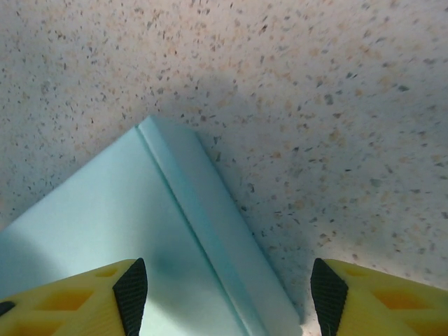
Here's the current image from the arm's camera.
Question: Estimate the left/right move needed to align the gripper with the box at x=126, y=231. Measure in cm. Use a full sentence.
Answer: Measured left/right from the fingertips, the box at x=126, y=231 sits 4.0cm left.

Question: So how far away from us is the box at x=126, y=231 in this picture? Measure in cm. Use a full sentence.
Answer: Measured from the camera, the box at x=126, y=231 is 10.6cm away.

